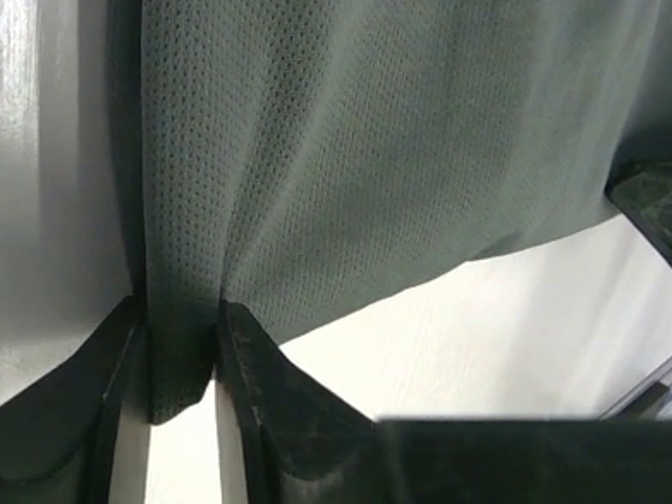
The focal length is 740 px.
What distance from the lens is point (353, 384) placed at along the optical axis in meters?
0.234

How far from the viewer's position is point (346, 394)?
232mm

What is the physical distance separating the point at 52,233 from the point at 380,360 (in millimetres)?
139

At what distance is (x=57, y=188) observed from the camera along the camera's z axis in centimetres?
11.5

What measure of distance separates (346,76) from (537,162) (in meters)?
0.094

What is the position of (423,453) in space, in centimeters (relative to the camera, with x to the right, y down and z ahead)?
(0.4, 0.9, 3.5)

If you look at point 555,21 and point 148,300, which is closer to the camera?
point 148,300

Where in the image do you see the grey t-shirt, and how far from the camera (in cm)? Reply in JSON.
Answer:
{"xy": [358, 61], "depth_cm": 15.5}

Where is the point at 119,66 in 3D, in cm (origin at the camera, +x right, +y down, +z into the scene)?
(-3.4, -2.9, 11.3)

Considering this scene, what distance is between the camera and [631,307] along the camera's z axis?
0.447 metres

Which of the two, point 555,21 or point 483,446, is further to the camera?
point 555,21

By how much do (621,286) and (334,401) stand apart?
1.134ft

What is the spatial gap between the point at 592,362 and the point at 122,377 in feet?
1.268

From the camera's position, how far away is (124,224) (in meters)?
0.130

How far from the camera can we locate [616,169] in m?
0.269

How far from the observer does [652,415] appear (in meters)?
0.609

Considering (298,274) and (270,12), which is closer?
(270,12)

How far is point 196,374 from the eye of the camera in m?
0.152
